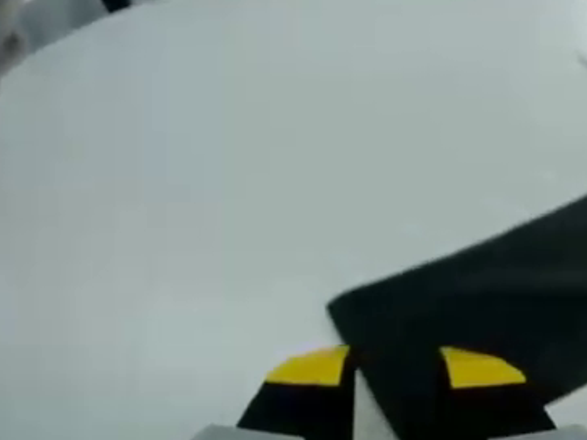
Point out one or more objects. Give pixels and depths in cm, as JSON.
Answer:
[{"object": "white table", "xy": [183, 199], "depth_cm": 22.8}, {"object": "dark grey sleeve", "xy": [571, 288], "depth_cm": 13.3}]

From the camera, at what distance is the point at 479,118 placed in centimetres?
23.5

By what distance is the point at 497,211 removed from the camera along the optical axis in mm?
177

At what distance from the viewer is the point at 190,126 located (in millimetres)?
285

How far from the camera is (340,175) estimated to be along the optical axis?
0.713ft

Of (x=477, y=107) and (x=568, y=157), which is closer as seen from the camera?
(x=568, y=157)

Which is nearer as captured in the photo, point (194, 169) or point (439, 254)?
point (439, 254)

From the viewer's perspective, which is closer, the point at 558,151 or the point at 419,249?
the point at 419,249

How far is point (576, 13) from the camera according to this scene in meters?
0.437

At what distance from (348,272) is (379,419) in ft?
0.246

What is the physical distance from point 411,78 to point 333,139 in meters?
0.115

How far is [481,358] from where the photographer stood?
0.083 metres

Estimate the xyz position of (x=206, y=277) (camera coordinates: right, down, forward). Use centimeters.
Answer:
(-5.0, 3.1, 18.6)

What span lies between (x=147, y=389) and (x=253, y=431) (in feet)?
0.357

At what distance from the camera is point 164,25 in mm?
553

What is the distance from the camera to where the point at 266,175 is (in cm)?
22.8

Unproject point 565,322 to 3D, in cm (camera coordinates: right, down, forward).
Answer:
(12.8, 5.4, 12.4)

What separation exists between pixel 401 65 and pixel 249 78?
0.153 meters
